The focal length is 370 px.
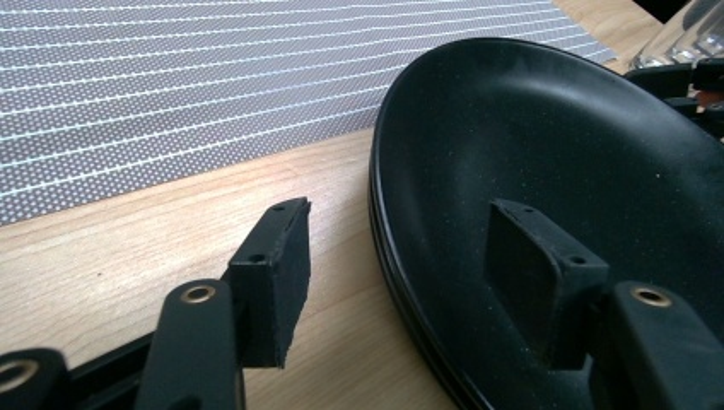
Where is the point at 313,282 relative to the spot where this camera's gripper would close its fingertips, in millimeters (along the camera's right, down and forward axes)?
(-29, 23, 29)

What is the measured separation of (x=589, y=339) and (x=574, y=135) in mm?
165

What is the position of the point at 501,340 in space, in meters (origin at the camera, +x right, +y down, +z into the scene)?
(0.047, 0.046, 0.126)

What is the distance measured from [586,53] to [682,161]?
0.170 meters

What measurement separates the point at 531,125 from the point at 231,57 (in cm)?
16.5

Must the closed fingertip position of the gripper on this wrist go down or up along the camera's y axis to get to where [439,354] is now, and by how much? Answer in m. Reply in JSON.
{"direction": "down", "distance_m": 0.033}

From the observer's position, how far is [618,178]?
19.9cm

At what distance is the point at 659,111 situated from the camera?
0.670ft

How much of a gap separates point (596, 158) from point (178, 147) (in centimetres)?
21.1

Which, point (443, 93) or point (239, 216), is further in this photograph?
point (443, 93)

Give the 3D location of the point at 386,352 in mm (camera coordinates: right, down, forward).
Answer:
(9, 53, 134)

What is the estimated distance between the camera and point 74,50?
16.8 cm

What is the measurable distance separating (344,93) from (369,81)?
0.022 meters

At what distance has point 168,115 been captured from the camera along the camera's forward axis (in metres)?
0.163

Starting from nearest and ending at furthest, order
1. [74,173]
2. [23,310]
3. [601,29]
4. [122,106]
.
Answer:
[23,310] < [74,173] < [122,106] < [601,29]

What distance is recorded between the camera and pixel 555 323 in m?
0.072

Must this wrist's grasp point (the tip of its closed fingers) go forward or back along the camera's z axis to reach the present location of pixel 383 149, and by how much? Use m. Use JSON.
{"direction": "forward", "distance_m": 0.027}

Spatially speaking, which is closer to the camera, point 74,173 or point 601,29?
point 74,173

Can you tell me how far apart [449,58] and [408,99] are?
0.130 feet

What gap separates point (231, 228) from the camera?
5.64 inches

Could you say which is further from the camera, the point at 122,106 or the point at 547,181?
the point at 547,181

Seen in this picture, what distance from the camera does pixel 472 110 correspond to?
0.187 m

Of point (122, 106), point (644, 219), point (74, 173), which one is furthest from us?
point (644, 219)

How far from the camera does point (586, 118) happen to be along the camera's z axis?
0.208 meters

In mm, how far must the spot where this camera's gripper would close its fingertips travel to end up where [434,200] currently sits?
52

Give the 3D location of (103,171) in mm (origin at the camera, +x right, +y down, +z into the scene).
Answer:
(-99, -13, 141)

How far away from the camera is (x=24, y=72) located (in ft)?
0.506
